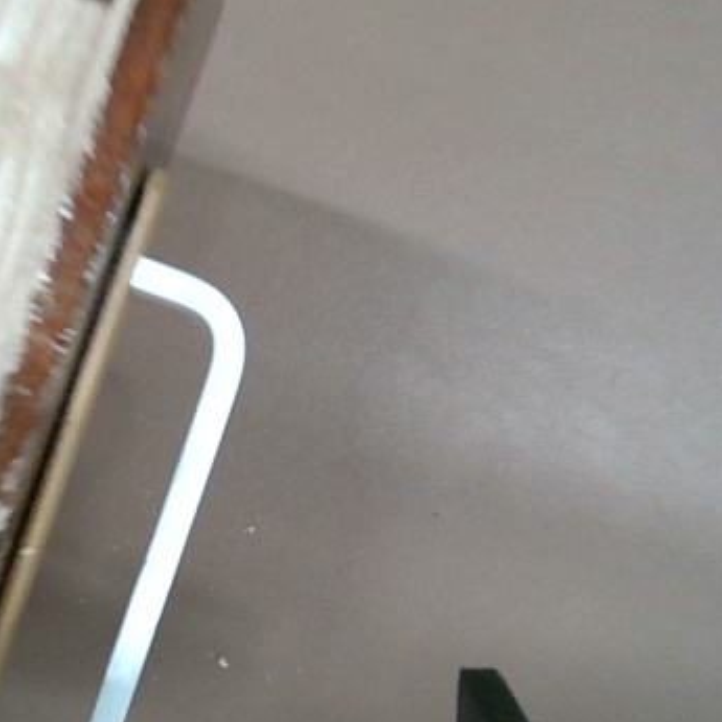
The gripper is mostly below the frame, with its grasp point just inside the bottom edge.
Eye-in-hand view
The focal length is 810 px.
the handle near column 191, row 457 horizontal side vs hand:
Left.
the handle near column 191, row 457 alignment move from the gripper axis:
0.9 in to the left; 1.0 in up.
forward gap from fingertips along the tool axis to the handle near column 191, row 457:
6.6 in.
